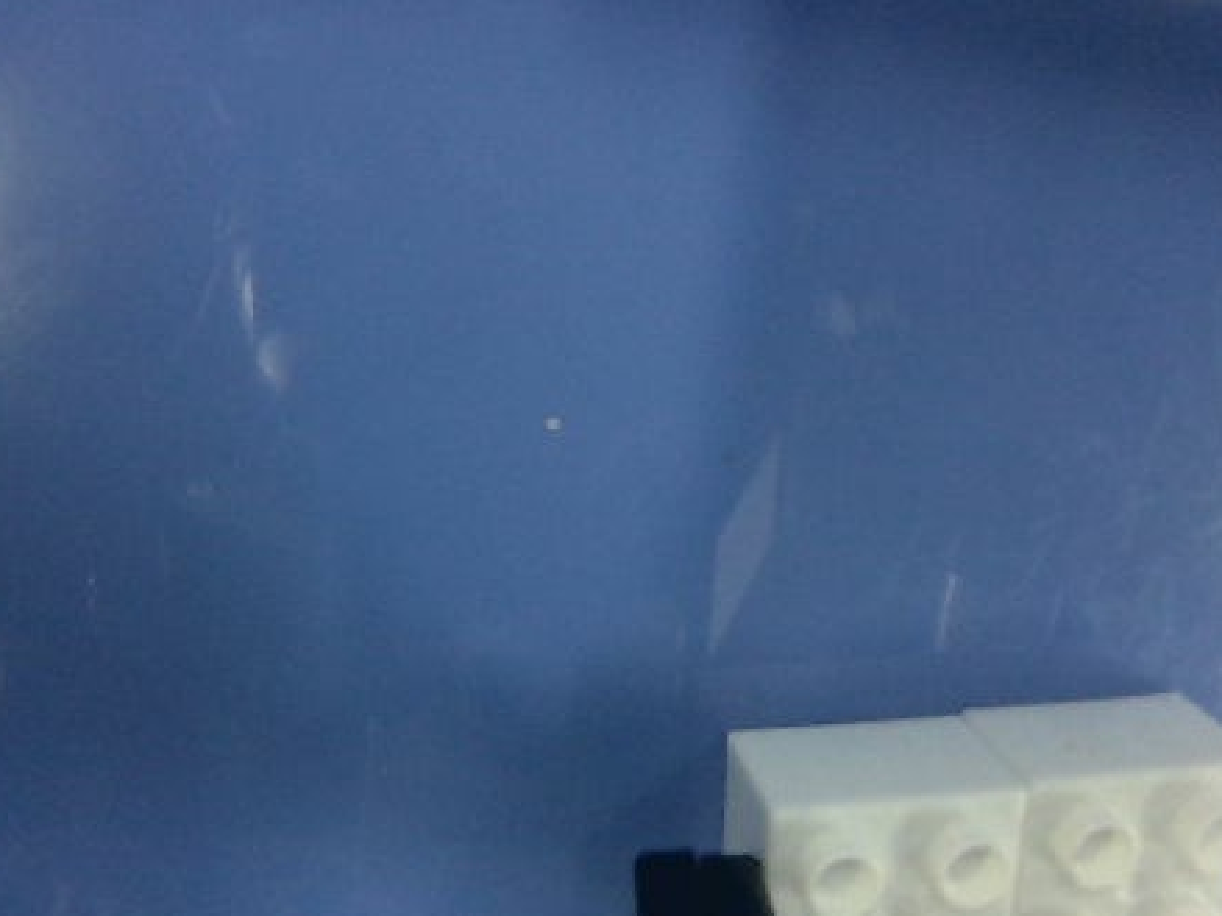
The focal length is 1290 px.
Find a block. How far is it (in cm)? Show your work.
Location: (881, 828)
Opposite edges: (762, 861), (1018, 873)
Span in pixels = sqrt((1018 - 762)^2 + (873 - 861)^2) = 256 px
Real span: about 3.1 cm
Distance = focal length * real span / span in pixels = 1290 * 3.1 / 256 = 15.6 cm
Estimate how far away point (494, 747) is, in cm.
16.2
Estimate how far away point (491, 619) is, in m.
0.157
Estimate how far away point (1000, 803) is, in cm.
15.0
